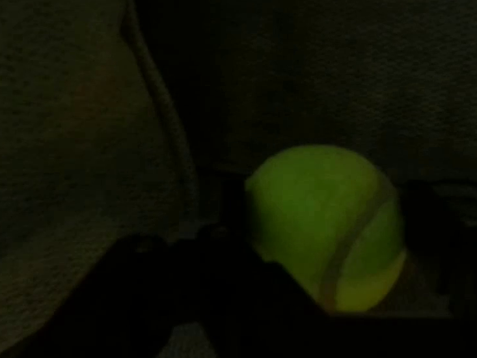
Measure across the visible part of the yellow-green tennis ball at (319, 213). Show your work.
Physical size ≈ 5.8 cm
Endpoints: (261, 165), (398, 277)
Apparent size = √((398 - 261)² + (277 - 165)²) = 177 px
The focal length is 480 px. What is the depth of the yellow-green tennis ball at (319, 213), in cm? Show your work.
Distance from the camera = focal length · physical size / apparent size = 480 · 5.8 / 177 = 15.7 cm
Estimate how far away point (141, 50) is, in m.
0.207
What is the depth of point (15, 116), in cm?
14.1
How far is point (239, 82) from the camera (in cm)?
25.3
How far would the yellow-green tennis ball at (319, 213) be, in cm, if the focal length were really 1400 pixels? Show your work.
Distance from the camera = focal length · physical size / apparent size = 1400 · 5.8 / 177 = 45.9 cm
